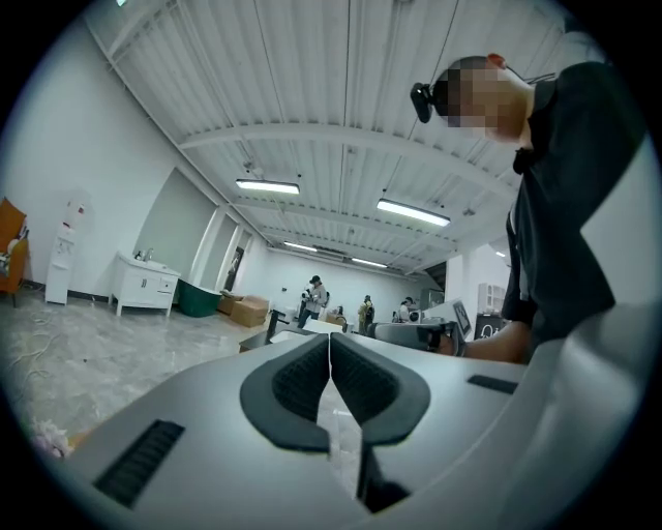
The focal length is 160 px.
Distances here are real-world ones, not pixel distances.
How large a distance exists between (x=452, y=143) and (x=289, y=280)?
4.97 metres

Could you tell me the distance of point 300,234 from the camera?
4864mm

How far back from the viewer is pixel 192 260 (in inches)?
114.34

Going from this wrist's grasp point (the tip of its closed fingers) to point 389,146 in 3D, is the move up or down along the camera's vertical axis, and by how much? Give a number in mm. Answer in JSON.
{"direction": "up", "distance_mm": 1238}

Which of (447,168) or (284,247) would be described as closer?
(447,168)

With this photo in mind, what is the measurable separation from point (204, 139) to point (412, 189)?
320.7 cm

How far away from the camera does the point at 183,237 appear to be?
2535 millimetres

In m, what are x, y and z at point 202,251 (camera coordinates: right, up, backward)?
(-2.960, 0.176, -3.084)

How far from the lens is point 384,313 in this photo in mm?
4743

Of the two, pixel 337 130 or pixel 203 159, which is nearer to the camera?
pixel 337 130

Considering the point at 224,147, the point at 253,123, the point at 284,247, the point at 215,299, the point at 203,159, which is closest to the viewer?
the point at 253,123

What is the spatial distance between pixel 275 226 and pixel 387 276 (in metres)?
3.98

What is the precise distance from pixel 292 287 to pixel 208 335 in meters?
3.03

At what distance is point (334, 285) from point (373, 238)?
1.92 m

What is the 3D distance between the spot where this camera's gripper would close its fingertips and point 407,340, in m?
0.10

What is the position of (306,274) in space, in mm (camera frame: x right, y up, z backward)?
(-711, -525, -4997)

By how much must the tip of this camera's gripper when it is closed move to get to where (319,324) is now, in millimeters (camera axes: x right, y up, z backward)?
(-198, -1259, -2854)

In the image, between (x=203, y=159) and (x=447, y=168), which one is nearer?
(x=447, y=168)

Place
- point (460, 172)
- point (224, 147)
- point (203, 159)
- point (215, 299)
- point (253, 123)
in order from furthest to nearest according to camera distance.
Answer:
point (215, 299) → point (203, 159) → point (224, 147) → point (253, 123) → point (460, 172)

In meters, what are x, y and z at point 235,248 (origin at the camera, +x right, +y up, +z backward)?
(-2.761, 0.284, -4.231)

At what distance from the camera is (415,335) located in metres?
0.15

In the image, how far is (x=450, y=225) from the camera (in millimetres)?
2622

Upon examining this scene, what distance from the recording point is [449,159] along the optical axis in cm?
132.8

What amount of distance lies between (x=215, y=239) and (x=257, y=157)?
2544 millimetres

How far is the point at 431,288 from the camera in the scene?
184.32 inches

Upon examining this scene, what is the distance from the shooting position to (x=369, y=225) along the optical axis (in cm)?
324.0

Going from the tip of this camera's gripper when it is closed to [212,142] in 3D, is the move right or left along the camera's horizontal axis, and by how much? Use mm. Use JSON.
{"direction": "left", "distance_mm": 1658}
